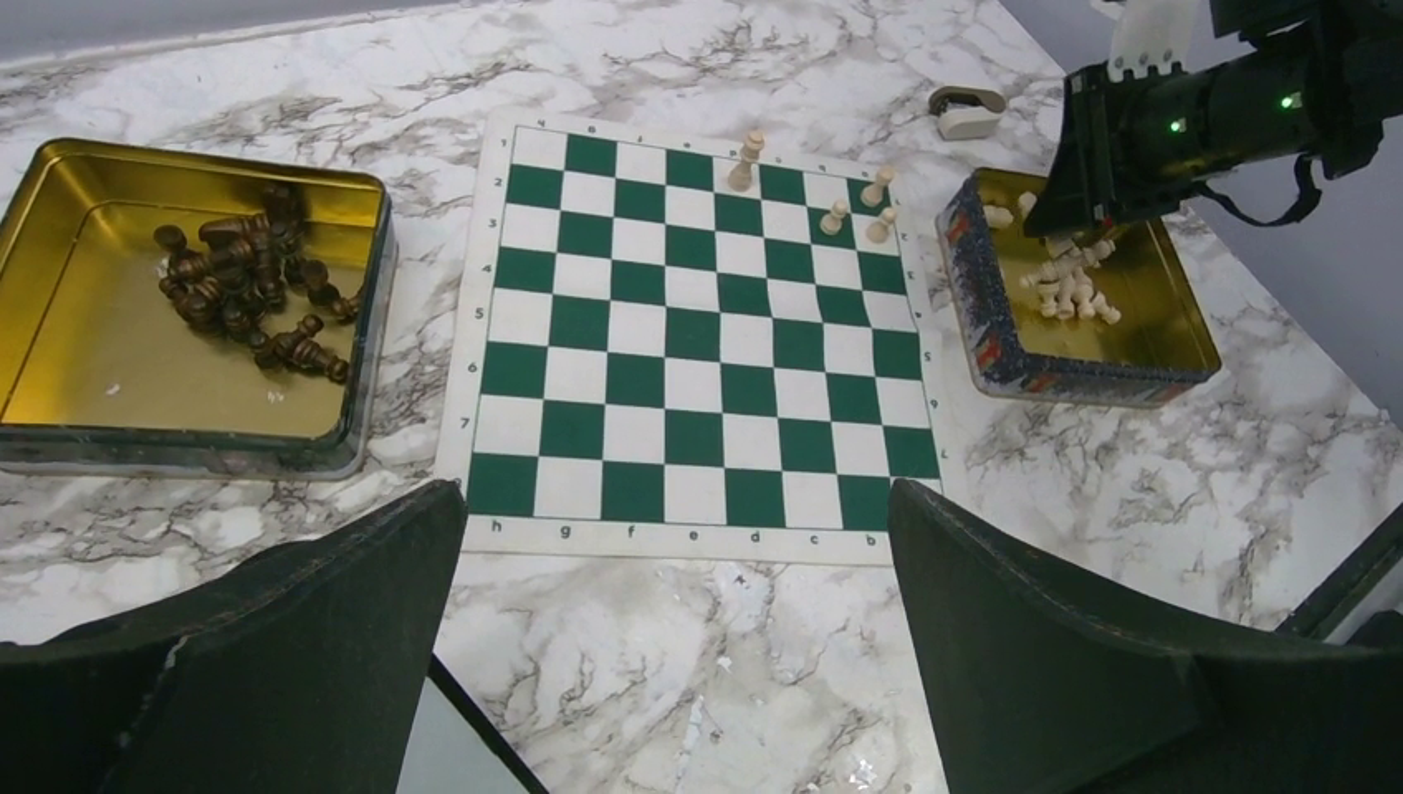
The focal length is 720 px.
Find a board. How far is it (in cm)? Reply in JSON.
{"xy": [694, 412], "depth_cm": 45.3}
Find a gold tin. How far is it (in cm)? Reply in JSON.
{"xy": [138, 397], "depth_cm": 37.5}
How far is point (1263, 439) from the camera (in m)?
0.565
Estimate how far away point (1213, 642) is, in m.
0.066
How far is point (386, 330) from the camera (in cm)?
42.9
